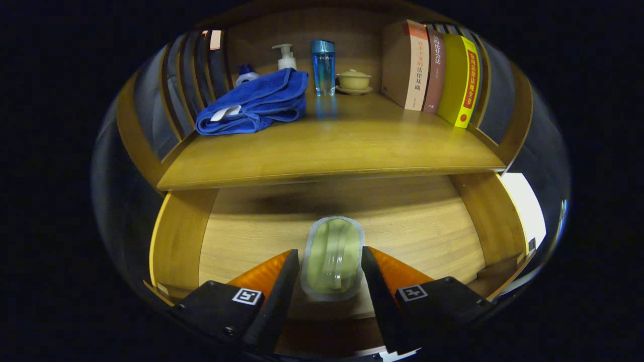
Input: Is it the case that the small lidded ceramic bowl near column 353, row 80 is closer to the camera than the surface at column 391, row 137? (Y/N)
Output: N
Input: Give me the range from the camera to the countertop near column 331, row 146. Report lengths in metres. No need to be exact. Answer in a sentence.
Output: The countertop near column 331, row 146 is at a depth of 0.17 m.
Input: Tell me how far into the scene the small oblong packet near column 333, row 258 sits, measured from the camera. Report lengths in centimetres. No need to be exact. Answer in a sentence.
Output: The small oblong packet near column 333, row 258 is at a depth of 16 cm.
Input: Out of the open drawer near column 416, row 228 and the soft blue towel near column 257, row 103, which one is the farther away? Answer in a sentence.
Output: Comparing the soft blue towel near column 257, row 103 and the open drawer near column 416, row 228, the more distant object is the open drawer.
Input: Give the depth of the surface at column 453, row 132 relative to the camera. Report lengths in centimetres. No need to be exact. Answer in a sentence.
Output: The distance between the lens and the surface at column 453, row 132 is 20 cm.
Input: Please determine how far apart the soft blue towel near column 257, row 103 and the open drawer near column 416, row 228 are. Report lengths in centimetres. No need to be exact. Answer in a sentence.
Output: Measured in 3D, the distance from the soft blue towel near column 257, row 103 to the open drawer near column 416, row 228 is 31 cm.
